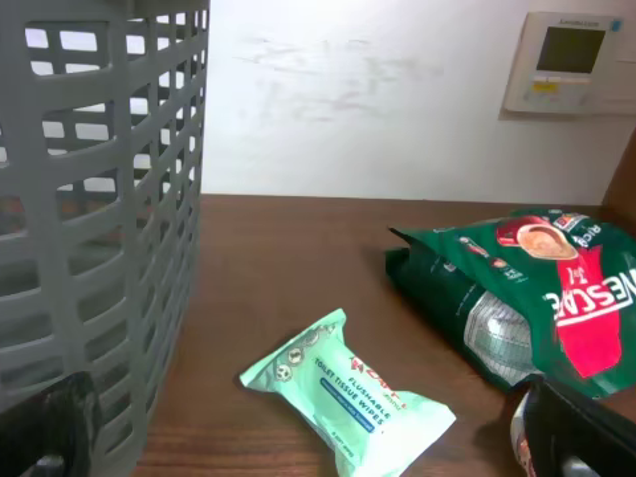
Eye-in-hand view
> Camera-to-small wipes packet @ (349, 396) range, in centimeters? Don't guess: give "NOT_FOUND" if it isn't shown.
Roughly 26.4 cm.
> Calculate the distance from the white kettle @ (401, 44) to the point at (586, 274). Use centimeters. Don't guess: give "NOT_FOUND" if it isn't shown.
NOT_FOUND
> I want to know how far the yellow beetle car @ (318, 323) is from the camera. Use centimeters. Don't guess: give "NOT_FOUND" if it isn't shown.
NOT_FOUND
